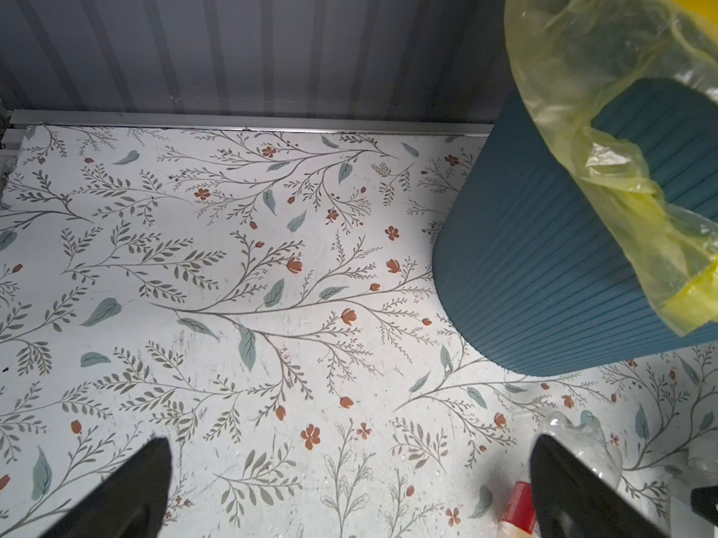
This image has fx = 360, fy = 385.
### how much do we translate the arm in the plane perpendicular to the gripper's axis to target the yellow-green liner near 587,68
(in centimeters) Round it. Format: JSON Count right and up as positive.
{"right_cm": 9, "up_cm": 8}

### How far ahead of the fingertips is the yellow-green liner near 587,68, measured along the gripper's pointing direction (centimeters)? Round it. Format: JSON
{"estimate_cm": 9}

